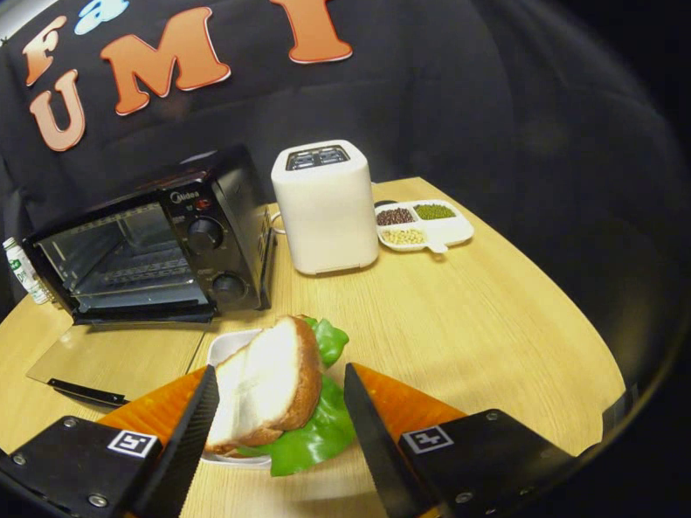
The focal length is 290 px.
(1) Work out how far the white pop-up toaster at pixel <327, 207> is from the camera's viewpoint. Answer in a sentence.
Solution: In this image, the depth of the white pop-up toaster at pixel <327, 207> is roughly 0.331 meters.
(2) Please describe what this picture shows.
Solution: A gripper is positioned over a sandwich with bread and green leaves on a wooden table, with kitchen appliances and a divided dish of beans behind it.
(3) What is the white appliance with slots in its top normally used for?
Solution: It is normally used for toasting slices of bread.
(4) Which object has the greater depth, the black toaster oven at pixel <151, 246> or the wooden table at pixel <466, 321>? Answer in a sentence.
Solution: Looking at the black toaster oven at pixel <151, 246> and the wooden table at pixel <466, 321>, the one further back is the black toaster oven.
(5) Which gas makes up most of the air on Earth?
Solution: Nitrogen.
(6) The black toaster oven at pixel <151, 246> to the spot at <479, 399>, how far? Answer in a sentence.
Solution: The straight-line distance between the black toaster oven at pixel <151, 246> and the spot at <479, 399> is 0.568 meters.
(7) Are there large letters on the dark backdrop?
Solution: Yes, there are.
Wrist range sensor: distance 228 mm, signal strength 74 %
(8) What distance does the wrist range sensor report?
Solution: The wrist range sensor reports a distance of 228 mm.
